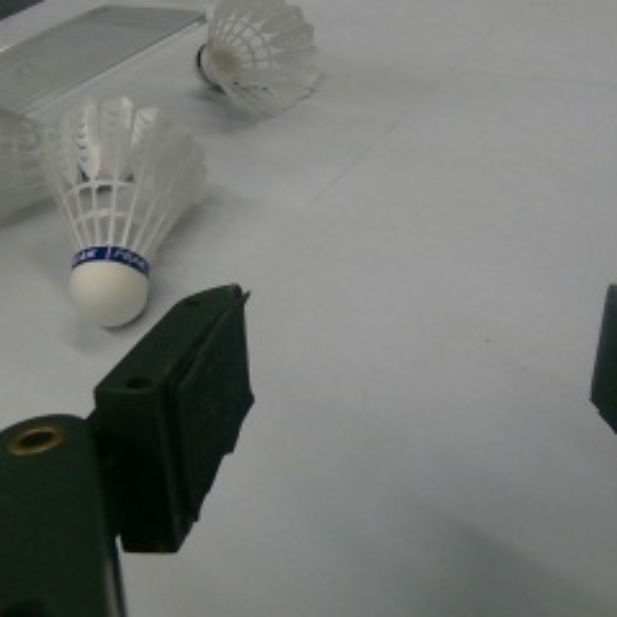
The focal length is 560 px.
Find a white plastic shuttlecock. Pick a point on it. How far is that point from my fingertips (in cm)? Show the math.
Where the fingertips would meet: at (420, 351), depth: about 11.2 cm
White plastic shuttlecock: at (127, 173), depth: about 20.4 cm
Forward = object depth - fingertip depth = 20.4 - 11.2 = 9.2 cm
Right of the fingertips: about -10.0 cm
Down from the fingertips: about -5.8 cm
Distance = sqrt(forward^2 + right^2 + down^2) = sqrt(9.2^2 + (-10.0)^2 + (-5.8)^2) = 14.8 cm
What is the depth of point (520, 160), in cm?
23.8
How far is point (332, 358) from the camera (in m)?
0.175
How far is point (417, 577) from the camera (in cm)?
12.6
